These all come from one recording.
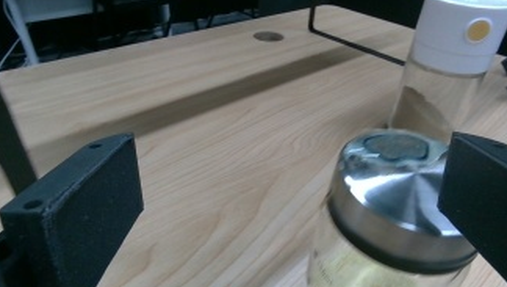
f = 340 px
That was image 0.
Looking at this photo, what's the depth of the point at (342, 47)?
Approx. 62 centimetres.
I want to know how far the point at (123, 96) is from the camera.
Approx. 44 centimetres.
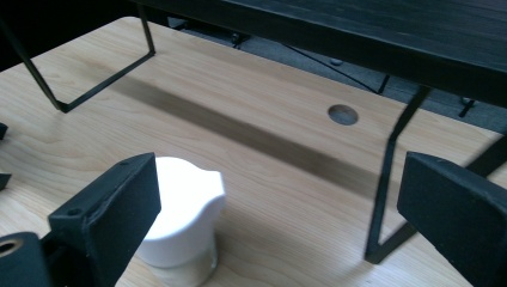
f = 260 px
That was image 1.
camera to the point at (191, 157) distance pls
Approx. 33 centimetres.
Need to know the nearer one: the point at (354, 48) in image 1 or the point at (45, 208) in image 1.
The point at (354, 48) in image 1.
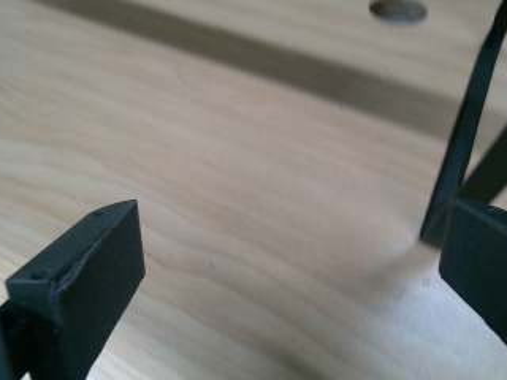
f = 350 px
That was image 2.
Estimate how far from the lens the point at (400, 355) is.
Approx. 14 centimetres.
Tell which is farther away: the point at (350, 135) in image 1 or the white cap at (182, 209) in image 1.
The point at (350, 135) in image 1.
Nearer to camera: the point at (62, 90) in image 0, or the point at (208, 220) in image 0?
The point at (208, 220) in image 0.
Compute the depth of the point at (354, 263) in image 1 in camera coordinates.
Approx. 25 centimetres.
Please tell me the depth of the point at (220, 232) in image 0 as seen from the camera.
Approx. 27 centimetres.
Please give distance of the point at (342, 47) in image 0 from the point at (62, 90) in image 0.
Approx. 46 centimetres.
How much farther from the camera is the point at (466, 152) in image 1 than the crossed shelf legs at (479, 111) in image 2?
14 centimetres.
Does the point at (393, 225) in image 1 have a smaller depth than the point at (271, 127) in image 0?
Yep.
